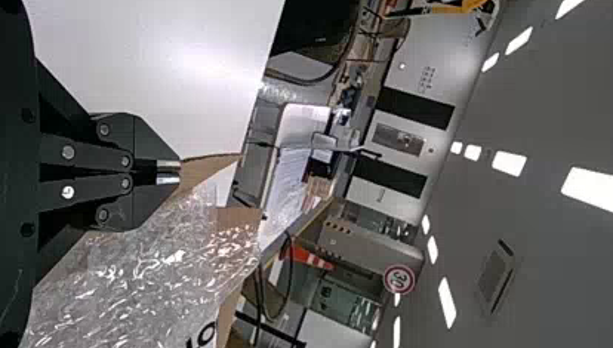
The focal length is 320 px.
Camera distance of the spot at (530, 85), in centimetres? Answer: Its depth is about 499.6 centimetres.
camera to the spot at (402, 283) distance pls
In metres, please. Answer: Looks like 4.721 metres.
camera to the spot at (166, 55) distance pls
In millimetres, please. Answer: About 332 millimetres from the camera.
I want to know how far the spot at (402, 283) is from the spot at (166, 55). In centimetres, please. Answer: That's roughly 497.3 centimetres.
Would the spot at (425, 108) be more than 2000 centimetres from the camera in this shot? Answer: nope
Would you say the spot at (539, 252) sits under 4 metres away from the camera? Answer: yep
